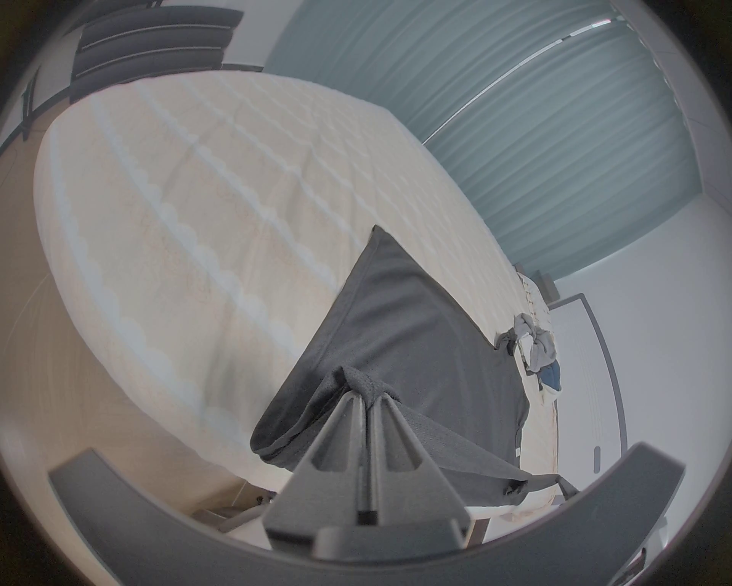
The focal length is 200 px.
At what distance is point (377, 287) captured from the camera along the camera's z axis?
0.225m

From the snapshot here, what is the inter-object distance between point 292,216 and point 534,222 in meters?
1.916

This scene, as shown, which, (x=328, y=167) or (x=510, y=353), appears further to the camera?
(x=510, y=353)

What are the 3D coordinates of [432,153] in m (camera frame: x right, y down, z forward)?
(0.518, -1.076, 1.285)

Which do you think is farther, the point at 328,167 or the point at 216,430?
the point at 328,167

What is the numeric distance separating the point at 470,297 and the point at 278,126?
0.495m

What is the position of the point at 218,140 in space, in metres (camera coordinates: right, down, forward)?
(-0.173, -0.180, 0.162)

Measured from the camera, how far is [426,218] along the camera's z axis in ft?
1.417

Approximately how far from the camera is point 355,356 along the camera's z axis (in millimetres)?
172

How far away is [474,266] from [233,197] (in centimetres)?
57.2

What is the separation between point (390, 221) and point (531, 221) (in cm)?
172.1

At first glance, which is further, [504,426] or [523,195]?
[523,195]

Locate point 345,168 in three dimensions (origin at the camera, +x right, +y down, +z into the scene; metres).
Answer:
(-0.033, -0.210, 0.299)

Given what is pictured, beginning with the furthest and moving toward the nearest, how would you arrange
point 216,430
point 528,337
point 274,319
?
point 528,337
point 274,319
point 216,430

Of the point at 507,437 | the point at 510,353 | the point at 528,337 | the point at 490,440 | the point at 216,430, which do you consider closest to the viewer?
the point at 216,430

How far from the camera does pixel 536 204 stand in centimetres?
118.2

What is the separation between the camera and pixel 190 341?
0.101 meters

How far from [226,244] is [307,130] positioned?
287mm

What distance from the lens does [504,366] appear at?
407 millimetres

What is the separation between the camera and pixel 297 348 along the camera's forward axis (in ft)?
0.489

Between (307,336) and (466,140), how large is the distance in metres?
1.705

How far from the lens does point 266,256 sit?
0.525ft

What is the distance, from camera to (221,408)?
3.93 inches
